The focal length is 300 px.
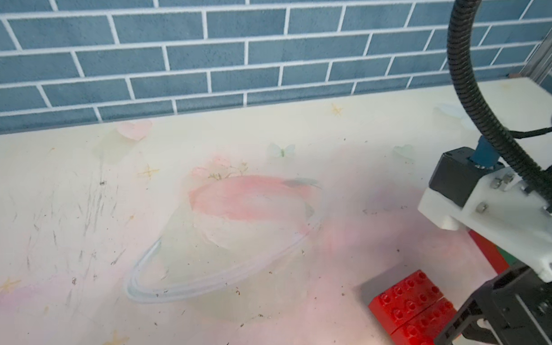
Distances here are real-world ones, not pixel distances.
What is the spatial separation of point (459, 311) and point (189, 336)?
0.759 ft

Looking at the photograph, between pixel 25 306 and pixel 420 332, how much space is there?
0.38 metres

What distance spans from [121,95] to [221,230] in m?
0.28

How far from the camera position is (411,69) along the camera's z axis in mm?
610

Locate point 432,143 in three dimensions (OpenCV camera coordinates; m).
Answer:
(0.247, -0.038, 0.499)

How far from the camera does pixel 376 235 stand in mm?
371

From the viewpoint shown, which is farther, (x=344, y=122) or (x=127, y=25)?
(x=344, y=122)

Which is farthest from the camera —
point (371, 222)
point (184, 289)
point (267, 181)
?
point (267, 181)

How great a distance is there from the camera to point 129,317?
278 mm

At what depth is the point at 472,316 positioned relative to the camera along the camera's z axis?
0.20m

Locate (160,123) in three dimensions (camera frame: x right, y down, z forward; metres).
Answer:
(-0.180, -0.067, 0.474)

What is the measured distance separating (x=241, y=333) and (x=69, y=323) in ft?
0.55

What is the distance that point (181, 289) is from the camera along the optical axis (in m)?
0.30

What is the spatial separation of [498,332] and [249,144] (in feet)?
1.17

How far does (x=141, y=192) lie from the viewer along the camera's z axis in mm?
384

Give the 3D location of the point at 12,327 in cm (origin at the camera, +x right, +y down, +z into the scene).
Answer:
(-25.3, 13.8, 26.3)

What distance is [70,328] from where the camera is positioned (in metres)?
0.27

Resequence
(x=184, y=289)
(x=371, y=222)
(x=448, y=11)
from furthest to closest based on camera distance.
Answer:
(x=448, y=11)
(x=371, y=222)
(x=184, y=289)

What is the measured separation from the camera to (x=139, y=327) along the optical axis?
27.3 cm

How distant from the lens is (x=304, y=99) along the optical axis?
58.5 centimetres

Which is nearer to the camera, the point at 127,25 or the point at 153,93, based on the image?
the point at 127,25

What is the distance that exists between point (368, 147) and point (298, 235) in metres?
0.20

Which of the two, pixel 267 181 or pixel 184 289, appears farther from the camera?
pixel 267 181
